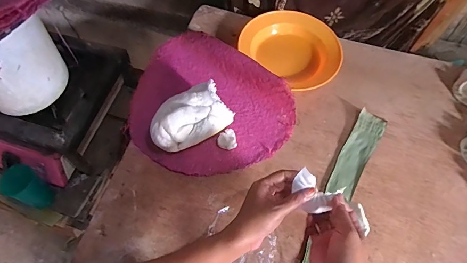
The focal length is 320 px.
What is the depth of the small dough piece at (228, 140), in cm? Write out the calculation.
Opposite edges: (227, 128), (227, 150)
Real size: about 4.1 cm
Size in the image = 150 - 128 = 22 px
Distance = focal length * real size / size in the image = 320 * 4.1 / 22 = 59.6 cm
